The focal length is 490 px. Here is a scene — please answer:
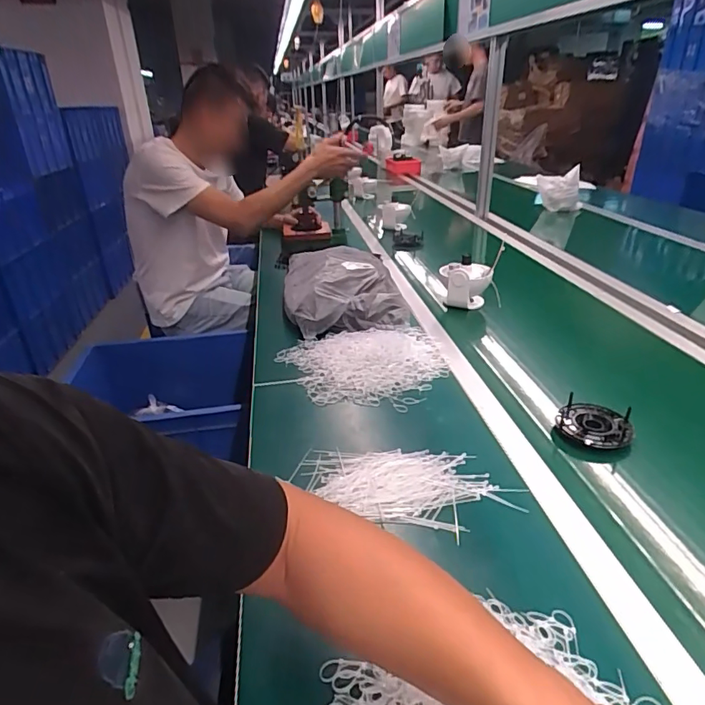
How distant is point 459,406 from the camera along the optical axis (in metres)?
0.770

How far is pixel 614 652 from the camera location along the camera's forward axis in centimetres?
42.9

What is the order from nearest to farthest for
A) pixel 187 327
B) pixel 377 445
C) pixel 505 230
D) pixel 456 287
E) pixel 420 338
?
pixel 377 445 → pixel 420 338 → pixel 456 287 → pixel 187 327 → pixel 505 230

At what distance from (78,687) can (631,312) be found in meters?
1.220

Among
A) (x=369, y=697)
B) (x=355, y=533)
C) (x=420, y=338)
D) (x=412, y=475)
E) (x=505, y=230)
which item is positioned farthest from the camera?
(x=505, y=230)

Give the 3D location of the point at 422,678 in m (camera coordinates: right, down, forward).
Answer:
(0.045, 0.208, 0.313)

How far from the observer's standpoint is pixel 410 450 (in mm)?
669

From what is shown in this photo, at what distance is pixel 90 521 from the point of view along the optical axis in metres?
0.243

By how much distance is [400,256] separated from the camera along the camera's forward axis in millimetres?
1586

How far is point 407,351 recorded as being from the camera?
89.6 cm

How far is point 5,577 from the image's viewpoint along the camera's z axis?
0.200m

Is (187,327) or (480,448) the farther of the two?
(187,327)

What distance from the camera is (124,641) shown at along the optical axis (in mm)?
242

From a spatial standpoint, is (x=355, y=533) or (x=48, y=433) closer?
(x=48, y=433)

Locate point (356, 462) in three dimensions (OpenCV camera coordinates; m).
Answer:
(0.005, 0.146, 0.650)

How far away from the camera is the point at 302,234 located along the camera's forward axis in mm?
1589

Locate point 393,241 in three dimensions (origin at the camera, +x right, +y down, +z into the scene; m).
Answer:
(0.133, -0.360, 1.597)

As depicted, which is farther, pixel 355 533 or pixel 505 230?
pixel 505 230

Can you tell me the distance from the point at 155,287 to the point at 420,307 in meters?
0.812

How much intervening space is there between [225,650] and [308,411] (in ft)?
1.098

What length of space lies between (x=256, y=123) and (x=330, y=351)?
2.205 metres

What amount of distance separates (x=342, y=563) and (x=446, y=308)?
869mm

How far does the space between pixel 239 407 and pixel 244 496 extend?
758 millimetres
